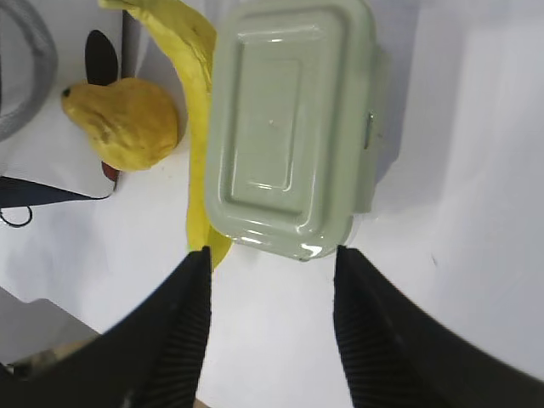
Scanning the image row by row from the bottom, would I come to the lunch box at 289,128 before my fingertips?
No.
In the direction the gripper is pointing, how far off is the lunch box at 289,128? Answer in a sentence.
In the pointing direction, the distance still to close between the jaws and the lunch box at 289,128 is 11.6 cm.
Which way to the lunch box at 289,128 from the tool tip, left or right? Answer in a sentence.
To line up with the lunch box at 289,128, the gripper must shift right.
